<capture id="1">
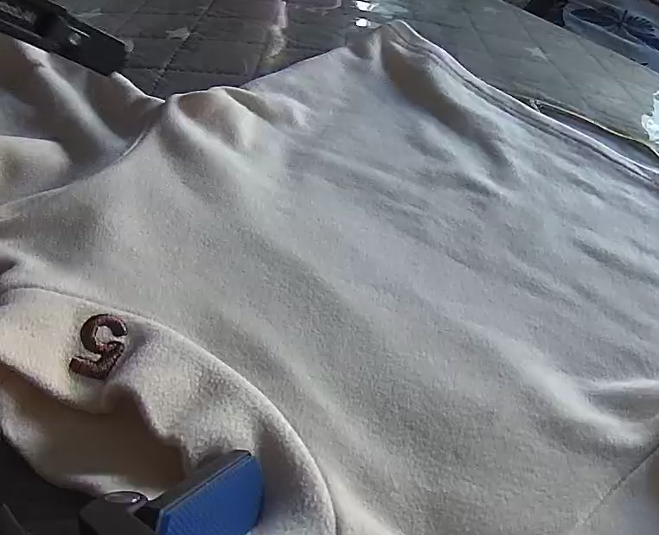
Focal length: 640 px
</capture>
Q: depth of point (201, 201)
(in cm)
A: 24.6
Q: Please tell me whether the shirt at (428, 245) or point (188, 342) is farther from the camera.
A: shirt at (428, 245)
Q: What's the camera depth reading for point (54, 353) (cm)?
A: 17.0
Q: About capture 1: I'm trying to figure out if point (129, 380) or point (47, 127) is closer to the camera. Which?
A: point (129, 380)
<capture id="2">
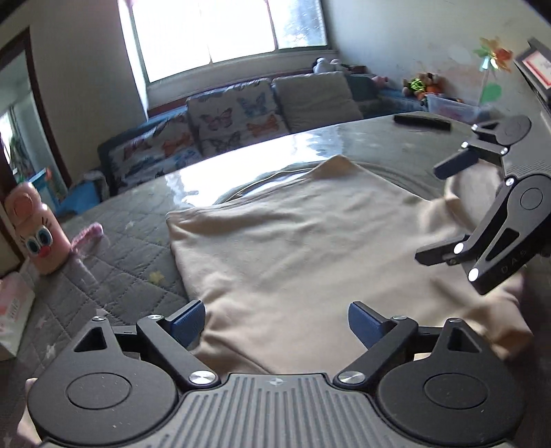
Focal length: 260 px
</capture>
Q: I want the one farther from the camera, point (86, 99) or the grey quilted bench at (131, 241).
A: point (86, 99)
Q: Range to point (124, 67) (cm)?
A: 126.7
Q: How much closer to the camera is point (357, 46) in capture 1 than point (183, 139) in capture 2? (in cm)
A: 110.7
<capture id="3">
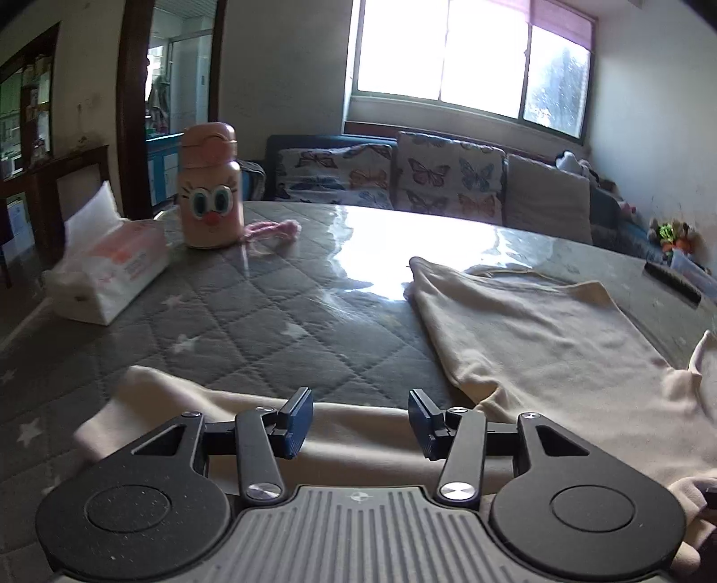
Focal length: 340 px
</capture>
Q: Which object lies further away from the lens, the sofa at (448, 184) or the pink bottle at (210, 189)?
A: sofa
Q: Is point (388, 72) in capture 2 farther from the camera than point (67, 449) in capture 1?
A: Yes
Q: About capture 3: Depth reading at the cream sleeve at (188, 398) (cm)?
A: 16.4
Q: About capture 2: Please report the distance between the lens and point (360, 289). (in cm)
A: 19.2
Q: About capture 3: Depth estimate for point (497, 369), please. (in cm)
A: 23.5
